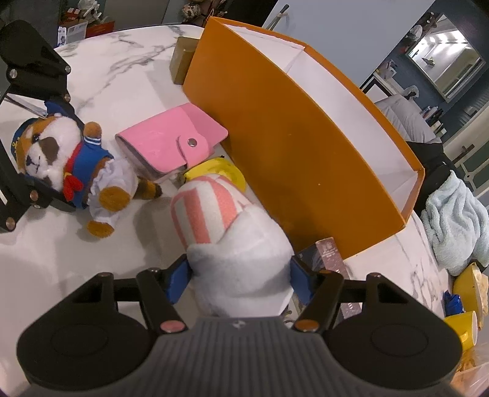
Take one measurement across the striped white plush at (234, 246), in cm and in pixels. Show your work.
True size ≈ 5.7 cm
Edge pixels: (188, 260), (283, 232)
Apparent size = √((283 - 188)² + (260 - 232)²) = 99 px
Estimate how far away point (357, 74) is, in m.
1.33
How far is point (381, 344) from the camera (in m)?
0.04
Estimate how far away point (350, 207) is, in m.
0.17
